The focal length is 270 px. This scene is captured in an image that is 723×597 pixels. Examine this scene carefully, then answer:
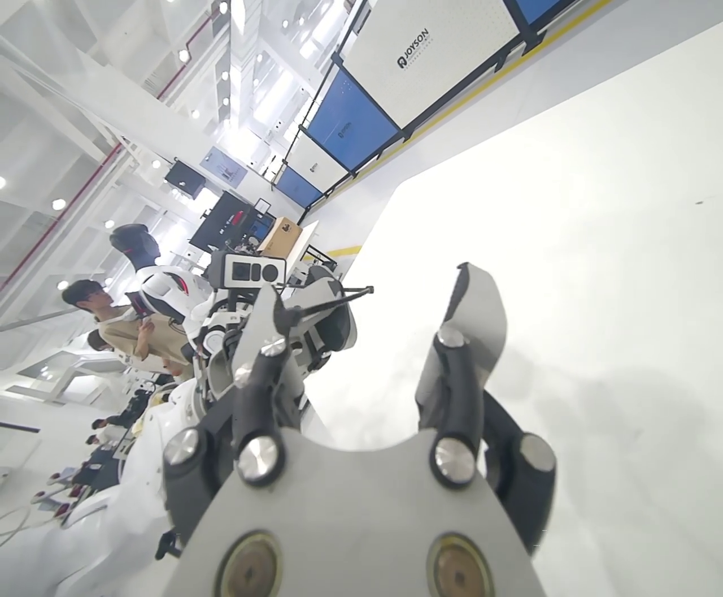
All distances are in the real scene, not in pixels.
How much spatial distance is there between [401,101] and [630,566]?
10.130 ft

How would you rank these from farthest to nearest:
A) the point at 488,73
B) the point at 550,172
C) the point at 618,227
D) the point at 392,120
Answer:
the point at 392,120
the point at 488,73
the point at 550,172
the point at 618,227

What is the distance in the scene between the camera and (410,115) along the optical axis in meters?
2.594

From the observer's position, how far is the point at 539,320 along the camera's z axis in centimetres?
23.9

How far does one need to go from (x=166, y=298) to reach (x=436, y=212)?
145.4 centimetres

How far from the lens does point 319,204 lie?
179.99 inches

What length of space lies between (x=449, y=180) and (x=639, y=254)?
34.4 centimetres

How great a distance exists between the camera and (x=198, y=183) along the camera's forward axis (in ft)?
14.782

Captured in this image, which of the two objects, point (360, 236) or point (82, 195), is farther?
point (82, 195)

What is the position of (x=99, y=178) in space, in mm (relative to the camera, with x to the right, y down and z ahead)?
(-4229, -1701, 3939)

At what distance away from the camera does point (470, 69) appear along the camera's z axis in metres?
2.039

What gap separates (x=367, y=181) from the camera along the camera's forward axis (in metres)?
3.110

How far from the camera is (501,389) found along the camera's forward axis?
23.1cm

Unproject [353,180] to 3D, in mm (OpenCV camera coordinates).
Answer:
(-165, -1499, 3621)

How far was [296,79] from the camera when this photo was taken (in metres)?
4.391

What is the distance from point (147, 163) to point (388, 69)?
4.550 metres

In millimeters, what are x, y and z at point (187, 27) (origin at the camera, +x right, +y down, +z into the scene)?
(-2636, -3789, 3660)

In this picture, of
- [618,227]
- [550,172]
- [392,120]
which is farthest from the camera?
[392,120]

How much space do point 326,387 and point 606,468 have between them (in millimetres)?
375

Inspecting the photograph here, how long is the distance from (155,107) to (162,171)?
42.57 inches

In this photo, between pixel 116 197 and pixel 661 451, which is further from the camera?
pixel 116 197

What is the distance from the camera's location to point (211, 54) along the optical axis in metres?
4.009

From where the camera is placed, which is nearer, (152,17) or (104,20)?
(104,20)
